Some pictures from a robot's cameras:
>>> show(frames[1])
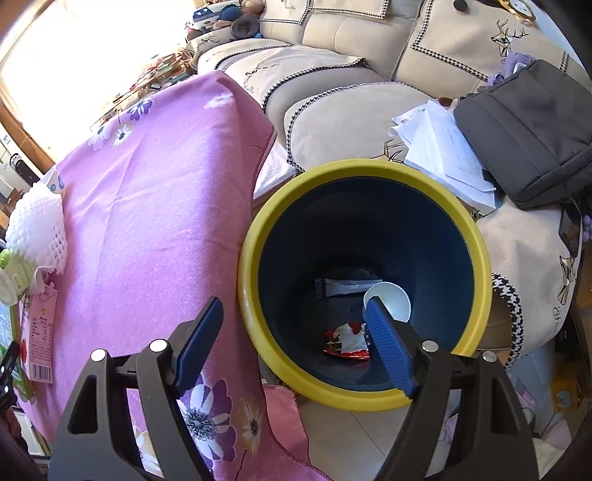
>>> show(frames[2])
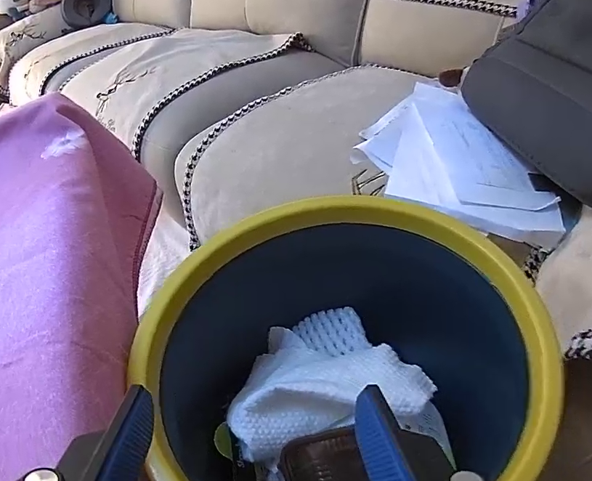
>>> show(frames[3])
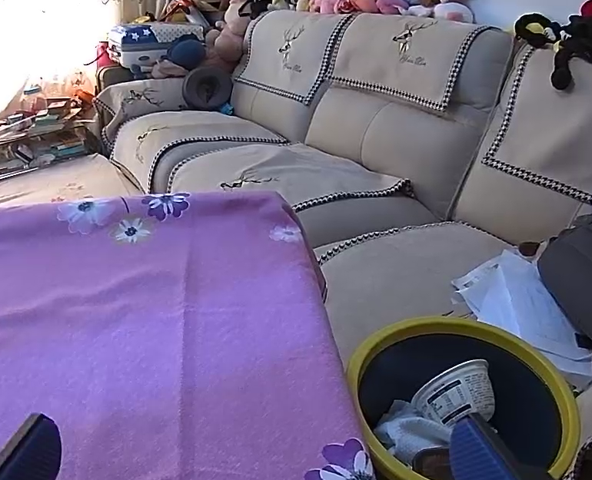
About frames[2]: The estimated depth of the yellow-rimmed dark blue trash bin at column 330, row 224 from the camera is 298mm.
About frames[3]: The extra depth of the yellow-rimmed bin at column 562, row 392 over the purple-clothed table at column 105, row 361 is 52mm.
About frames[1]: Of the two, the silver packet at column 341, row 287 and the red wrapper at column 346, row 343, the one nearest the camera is the red wrapper.
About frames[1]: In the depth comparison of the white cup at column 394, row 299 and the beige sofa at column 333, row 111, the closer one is the white cup.
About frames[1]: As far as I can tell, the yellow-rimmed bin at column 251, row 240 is 194mm from the camera.
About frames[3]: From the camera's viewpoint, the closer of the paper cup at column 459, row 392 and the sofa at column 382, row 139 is the paper cup.
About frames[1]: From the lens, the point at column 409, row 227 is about 248mm away.
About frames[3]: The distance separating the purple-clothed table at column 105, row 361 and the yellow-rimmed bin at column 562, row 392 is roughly 418mm.
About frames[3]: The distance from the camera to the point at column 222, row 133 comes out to 1800mm.
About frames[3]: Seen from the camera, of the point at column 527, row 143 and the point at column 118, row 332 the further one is the point at column 527, row 143.
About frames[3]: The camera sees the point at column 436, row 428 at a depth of 405mm.
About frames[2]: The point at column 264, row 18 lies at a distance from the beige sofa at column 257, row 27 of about 43mm.
